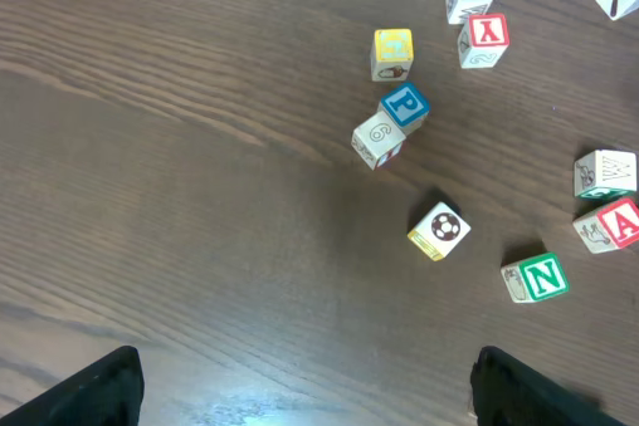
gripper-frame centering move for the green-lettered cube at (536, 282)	6.6 inches to the right / 3.6 inches down
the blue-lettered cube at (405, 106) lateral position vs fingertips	3.2 inches to the right
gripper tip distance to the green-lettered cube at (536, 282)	10.2 inches
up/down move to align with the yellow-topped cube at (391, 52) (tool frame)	2.1 inches up
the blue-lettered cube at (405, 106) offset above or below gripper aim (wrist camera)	0.6 inches up
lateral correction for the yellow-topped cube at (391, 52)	right
